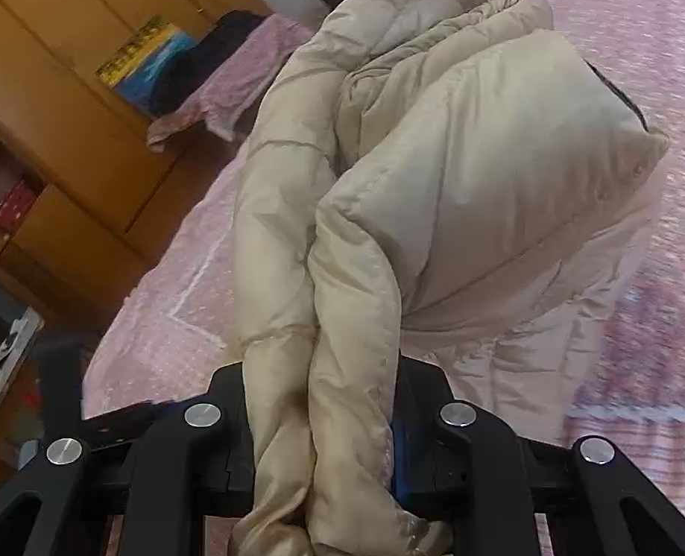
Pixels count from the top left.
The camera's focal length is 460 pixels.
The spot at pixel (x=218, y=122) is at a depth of 1545 millimeters.
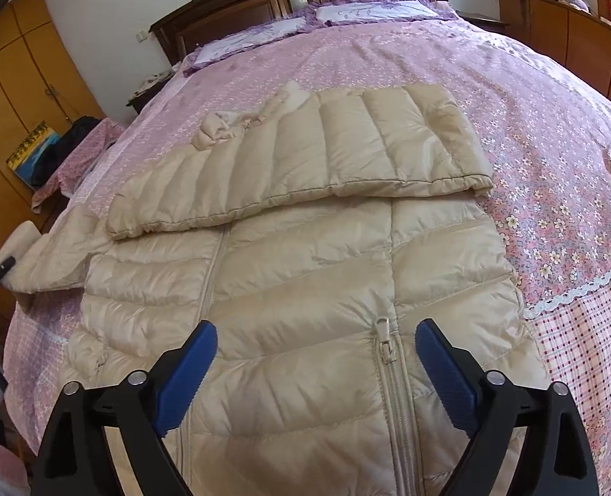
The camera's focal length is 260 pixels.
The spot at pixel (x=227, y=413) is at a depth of 126 millimeters.
